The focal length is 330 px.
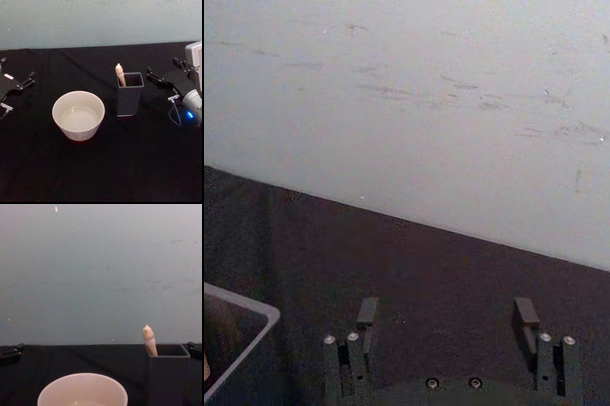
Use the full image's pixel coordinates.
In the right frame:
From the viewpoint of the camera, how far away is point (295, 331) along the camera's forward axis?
0.931ft

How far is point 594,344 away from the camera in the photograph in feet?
0.964

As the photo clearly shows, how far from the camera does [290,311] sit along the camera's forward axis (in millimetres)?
300

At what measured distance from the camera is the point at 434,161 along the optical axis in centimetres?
40.0

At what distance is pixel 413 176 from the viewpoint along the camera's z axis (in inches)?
16.48

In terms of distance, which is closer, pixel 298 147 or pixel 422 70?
pixel 422 70

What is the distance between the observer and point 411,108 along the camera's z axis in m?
0.379

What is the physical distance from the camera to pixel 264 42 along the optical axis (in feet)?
1.310

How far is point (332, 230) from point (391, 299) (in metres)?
0.127

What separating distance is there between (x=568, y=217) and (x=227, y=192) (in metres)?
0.436

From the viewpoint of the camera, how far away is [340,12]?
1.166 ft

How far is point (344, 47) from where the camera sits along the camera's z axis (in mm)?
371

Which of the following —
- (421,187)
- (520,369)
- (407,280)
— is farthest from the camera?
(421,187)

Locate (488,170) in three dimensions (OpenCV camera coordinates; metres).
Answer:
(0.094, -0.038, 0.384)

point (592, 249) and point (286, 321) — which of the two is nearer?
point (286, 321)

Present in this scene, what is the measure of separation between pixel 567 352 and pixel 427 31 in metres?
0.318

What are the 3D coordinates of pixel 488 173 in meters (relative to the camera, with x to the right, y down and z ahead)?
(0.096, -0.035, 0.385)

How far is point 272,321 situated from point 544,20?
0.325 m

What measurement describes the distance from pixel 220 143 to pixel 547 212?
17.99 inches

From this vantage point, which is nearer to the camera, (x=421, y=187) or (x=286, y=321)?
(x=286, y=321)

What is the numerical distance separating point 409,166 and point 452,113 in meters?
0.087

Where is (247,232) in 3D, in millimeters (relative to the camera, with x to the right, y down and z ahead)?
(-180, 33, 389)

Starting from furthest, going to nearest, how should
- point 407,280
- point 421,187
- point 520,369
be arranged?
point 421,187, point 407,280, point 520,369
